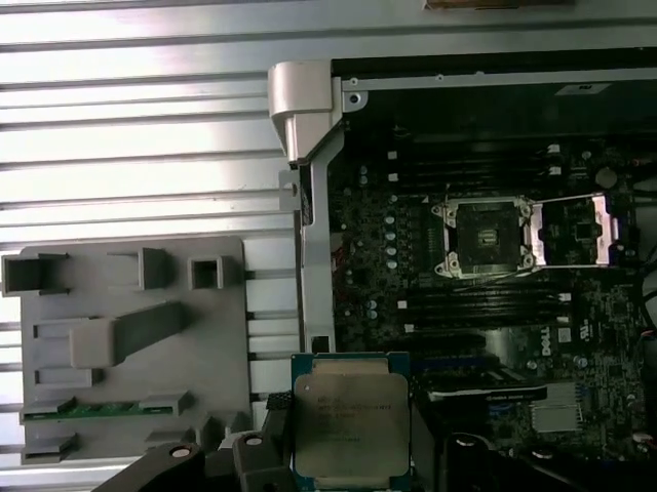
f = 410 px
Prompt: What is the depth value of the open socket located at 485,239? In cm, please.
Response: 37.7cm, roughly.

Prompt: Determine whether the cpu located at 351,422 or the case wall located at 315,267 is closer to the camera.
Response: The cpu is in front.

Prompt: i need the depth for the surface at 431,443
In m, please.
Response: Roughly 0.119m from the viewpoint.

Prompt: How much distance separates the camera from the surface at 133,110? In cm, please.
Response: Its depth is about 40.5cm.

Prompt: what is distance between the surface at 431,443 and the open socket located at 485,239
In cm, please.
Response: Close to 29.1cm.

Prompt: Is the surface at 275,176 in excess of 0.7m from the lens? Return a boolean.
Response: False

